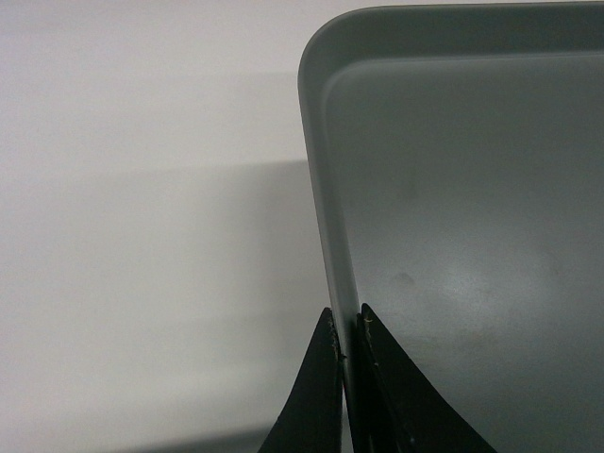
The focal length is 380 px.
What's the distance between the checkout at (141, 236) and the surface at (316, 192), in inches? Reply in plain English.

Somewhere around 4.8 inches.

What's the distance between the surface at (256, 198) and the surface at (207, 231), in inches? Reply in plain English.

Somewhere around 1.3 inches.

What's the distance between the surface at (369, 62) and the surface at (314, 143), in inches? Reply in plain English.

Somewhere around 1.9 inches.

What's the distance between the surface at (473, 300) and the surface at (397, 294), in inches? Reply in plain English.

Somewhere around 0.8 inches.

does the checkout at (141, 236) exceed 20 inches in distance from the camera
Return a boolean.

false

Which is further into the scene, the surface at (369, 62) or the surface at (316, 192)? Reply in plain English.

It would be the surface at (369, 62).

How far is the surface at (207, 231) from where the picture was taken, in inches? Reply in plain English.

It's 8.0 inches away.

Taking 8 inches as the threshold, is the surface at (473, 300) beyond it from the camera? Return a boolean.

false

